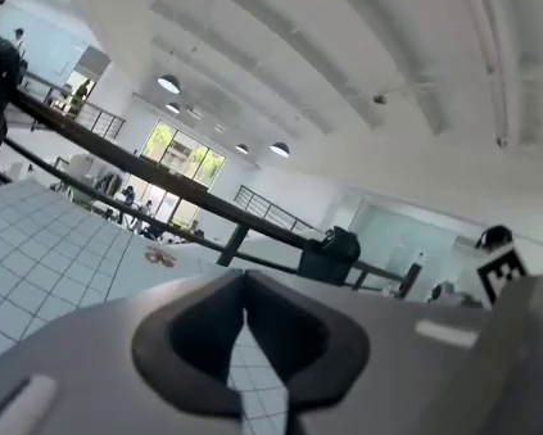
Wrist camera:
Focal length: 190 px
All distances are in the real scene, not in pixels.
Report the point-to-point distance between point column 285, row 82 and point column 384, row 185.

10.0 feet

How far is point column 202, row 109 from point column 177, row 221?

13.0 feet

What's the spatial distance between point column 289, row 140 and point column 82, row 267?

20.3 feet

Looking at this photo, what's the depth of point column 114, row 12?

4.8 feet

